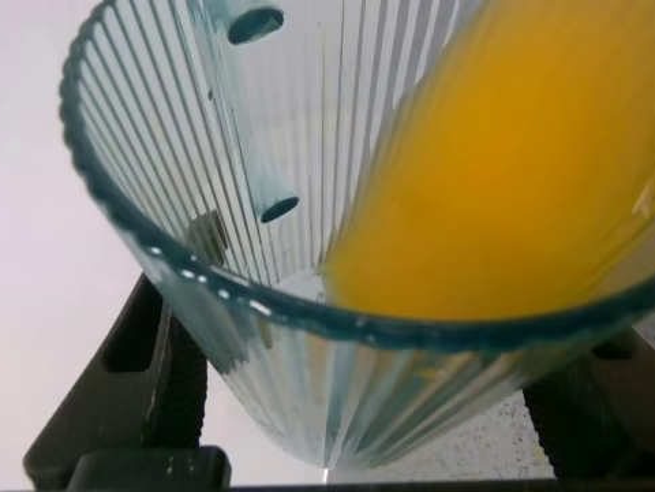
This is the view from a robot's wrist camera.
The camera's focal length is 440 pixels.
range offset point [12, 422] behind point [521, 431]:
4.3 in
depth to point [3, 237]:
12.9 in
measured depth of point [14, 145]:
12.2 in
